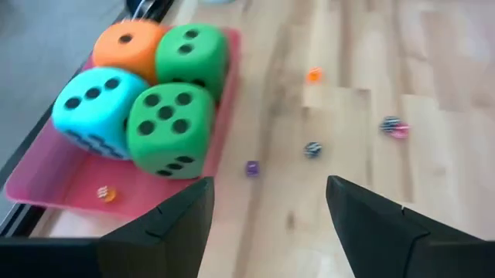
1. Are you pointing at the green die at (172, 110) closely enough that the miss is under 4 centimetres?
No
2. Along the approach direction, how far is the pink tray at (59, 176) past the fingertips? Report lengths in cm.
~16.1 centimetres
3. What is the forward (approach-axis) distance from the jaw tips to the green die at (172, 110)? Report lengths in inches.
~5.6 inches
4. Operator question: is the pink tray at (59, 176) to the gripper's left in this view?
Yes
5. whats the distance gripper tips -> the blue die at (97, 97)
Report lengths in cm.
~23.4 centimetres
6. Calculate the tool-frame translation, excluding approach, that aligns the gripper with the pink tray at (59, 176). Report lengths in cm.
Left by 23.4 centimetres / down by 8.2 centimetres
